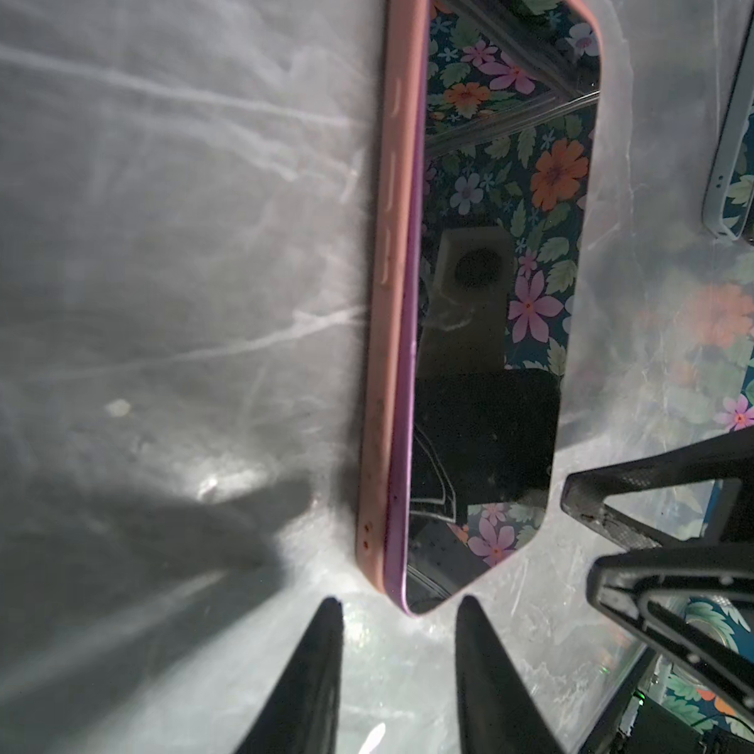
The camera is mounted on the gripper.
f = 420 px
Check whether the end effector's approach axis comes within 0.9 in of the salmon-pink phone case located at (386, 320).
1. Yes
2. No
2
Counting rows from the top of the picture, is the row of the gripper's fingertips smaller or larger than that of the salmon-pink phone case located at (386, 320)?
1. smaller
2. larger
2
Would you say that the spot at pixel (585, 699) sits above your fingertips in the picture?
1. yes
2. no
2
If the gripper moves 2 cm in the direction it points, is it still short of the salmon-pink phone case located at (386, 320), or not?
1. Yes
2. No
1
